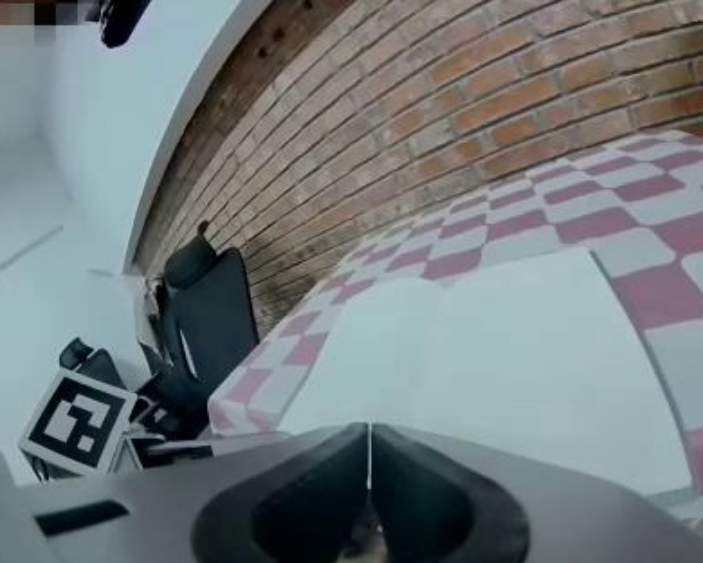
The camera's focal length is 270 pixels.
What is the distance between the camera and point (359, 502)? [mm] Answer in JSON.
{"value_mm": 93}

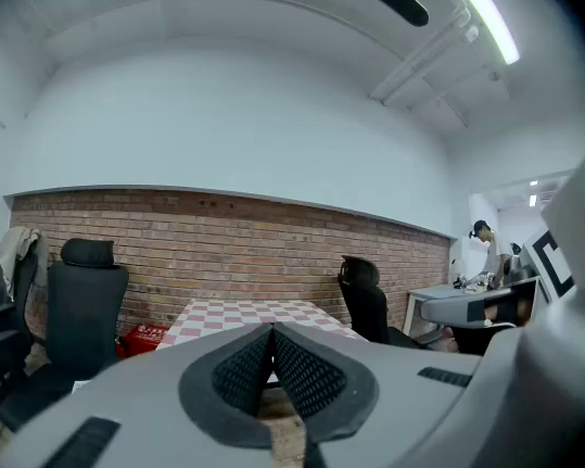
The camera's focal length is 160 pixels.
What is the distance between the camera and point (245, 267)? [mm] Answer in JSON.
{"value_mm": 1013}

